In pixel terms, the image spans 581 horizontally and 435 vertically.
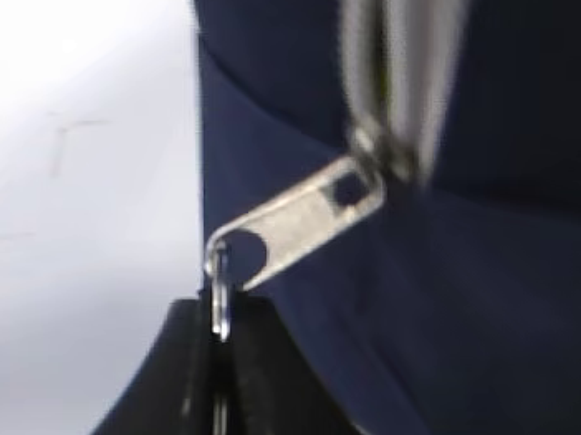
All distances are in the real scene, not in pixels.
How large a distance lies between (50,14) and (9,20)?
2.2 cm

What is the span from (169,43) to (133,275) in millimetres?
148

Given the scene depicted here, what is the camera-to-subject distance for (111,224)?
0.272 m

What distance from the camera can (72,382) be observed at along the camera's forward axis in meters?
0.223

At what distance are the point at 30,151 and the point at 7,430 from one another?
0.436 ft

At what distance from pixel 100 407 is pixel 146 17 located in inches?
8.97

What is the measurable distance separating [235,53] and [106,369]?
130 millimetres

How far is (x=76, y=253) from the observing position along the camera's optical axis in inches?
10.41

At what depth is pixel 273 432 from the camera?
83 millimetres

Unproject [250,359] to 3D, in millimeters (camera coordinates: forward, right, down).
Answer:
(97, -5, 17)

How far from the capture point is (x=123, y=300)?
0.803 feet

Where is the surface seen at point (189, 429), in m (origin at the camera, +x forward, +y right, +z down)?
(0.083, -0.010, 0.021)

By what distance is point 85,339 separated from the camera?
23.5 cm

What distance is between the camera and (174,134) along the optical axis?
30.8 cm

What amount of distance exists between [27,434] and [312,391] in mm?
146

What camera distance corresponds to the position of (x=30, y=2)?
42.3 centimetres

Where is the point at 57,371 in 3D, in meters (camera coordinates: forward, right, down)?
(0.227, -0.066, 0.043)

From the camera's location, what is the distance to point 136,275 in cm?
25.2

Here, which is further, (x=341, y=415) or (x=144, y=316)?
(x=144, y=316)
